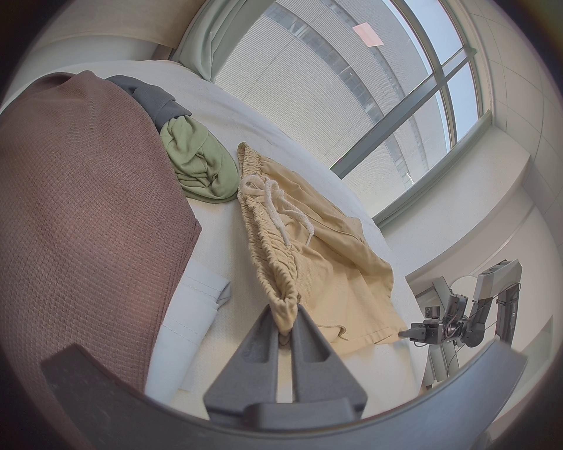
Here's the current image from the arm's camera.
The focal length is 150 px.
Which is more close to camera, the point at (x=402, y=234) or the point at (x=254, y=183)?
It looks like the point at (x=254, y=183) is nearer.

Estimate how far from the lens the point at (x=398, y=123) is. I need it in mm.
Roughly 938 mm.

From the camera, how far is the point at (x=347, y=183), in mm?
I'd estimate 1431 mm.

What is the depth value of the point at (x=174, y=224), in mm?
It's about 99 mm away.

Let me know the depth of the point at (x=347, y=165). I need it in mm.
That's 1258 mm.

Can you tell how far the point at (x=369, y=150) is from the camera, in mm?
Estimated at 1141 mm.

